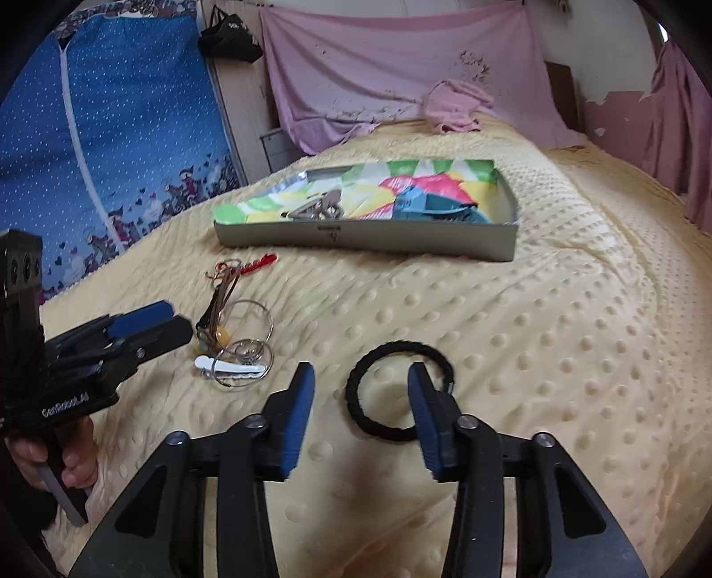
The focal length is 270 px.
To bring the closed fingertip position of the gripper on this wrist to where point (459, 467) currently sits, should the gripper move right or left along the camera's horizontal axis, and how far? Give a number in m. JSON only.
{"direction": "right", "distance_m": 0.028}

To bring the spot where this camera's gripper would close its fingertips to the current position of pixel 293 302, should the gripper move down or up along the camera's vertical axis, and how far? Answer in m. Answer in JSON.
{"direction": "up", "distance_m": 0.035}

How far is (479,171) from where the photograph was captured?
360mm

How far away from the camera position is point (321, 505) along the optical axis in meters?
0.09

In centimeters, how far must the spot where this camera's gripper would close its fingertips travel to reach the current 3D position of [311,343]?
4.9

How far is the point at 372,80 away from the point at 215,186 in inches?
40.30

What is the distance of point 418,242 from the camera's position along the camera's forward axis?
0.724 feet

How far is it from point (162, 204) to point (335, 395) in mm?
1075

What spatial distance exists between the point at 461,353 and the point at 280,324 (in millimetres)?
123

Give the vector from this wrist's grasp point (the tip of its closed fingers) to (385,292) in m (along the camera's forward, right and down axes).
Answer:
(0.059, 0.018, -0.042)

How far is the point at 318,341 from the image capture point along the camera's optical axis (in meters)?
0.17

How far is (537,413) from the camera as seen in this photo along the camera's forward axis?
105mm

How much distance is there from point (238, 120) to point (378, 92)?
77.3 cm

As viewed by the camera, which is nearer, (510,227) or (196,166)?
(510,227)

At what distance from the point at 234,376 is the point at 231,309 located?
0.07m

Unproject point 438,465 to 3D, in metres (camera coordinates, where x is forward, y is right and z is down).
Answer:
(0.064, 0.023, 0.046)

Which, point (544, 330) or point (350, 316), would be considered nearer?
point (544, 330)

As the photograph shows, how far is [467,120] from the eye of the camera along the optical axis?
86.9 cm

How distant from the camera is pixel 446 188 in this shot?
1.186 ft

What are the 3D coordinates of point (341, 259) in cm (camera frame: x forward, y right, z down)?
(23.9, -1.4, -3.5)

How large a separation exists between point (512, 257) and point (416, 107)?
1.29m

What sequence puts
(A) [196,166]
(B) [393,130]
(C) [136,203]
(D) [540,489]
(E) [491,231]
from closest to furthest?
(D) [540,489] → (E) [491,231] → (C) [136,203] → (A) [196,166] → (B) [393,130]

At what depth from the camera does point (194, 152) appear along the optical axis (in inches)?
34.98

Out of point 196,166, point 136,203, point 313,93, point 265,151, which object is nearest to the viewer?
point 136,203

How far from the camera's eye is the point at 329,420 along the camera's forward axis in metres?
0.12

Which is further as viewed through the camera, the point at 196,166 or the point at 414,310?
the point at 196,166

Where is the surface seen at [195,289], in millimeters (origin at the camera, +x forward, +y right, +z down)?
(242, -164, -11)
